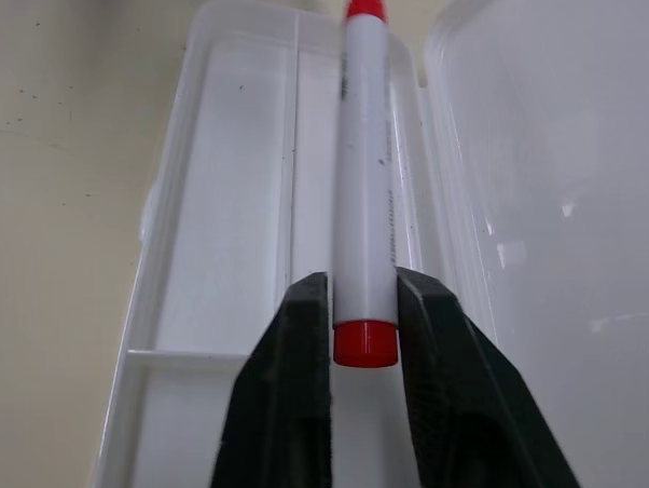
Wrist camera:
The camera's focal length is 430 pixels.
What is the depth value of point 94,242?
Roughly 124 mm.
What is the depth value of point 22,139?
Roughly 134 mm.
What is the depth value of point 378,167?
Roughly 106 mm.
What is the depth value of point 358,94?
Roughly 114 mm.
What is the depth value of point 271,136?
Roughly 156 mm.
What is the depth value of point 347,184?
Roughly 104 mm.
